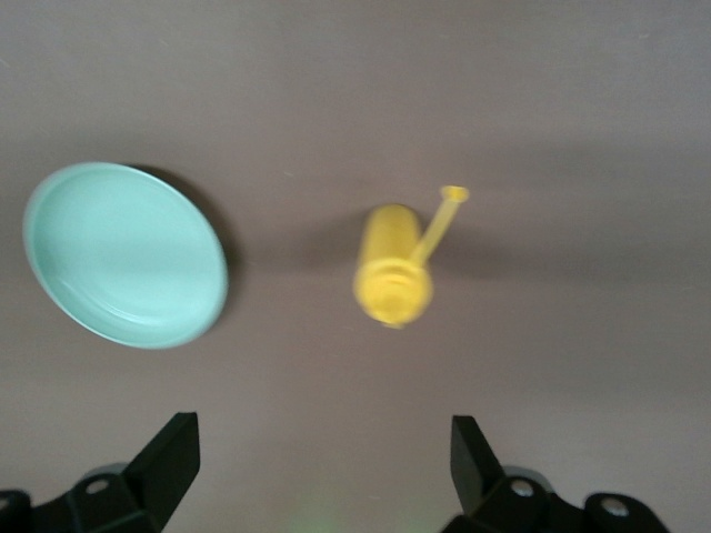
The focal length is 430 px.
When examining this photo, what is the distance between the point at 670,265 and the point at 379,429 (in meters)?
0.36

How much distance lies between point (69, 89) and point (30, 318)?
27.2cm

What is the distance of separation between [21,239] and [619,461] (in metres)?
0.74

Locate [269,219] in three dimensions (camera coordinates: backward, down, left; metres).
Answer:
(-0.425, -0.049, 0.088)

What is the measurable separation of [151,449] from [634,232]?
43.9cm

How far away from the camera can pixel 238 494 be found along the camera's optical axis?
59.4cm

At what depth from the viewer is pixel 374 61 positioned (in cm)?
36.2

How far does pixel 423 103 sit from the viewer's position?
373 mm

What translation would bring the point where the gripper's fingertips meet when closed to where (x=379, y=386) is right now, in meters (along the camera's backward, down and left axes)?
(-0.339, 0.079, -0.035)

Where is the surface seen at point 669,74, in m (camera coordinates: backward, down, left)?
(-0.352, -0.160, -0.257)

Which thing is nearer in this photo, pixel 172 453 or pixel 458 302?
pixel 172 453

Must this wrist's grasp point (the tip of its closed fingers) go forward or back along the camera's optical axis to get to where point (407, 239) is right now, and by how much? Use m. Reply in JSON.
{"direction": "forward", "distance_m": 0.168}

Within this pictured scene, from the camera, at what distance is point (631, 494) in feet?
1.81

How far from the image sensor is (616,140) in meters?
0.38

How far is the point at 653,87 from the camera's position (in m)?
0.36

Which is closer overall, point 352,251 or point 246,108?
point 246,108

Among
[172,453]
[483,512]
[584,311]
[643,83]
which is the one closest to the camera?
[483,512]

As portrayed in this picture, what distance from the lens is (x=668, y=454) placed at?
0.52 m

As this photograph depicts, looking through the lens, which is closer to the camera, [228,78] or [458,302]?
[228,78]

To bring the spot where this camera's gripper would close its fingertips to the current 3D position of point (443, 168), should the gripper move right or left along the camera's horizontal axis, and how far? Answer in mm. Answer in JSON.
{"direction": "right", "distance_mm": 89}

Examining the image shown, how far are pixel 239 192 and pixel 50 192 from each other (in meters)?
0.18

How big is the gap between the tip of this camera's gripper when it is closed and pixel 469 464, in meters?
0.06

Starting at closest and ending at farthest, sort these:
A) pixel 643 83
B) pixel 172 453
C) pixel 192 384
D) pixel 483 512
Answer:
pixel 483 512, pixel 172 453, pixel 643 83, pixel 192 384

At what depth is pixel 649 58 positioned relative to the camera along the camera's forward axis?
13.70 inches

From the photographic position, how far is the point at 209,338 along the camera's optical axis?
49.0cm

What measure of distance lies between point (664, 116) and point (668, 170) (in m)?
0.05

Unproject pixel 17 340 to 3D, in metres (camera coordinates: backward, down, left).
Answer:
(-0.509, 0.086, 0.408)
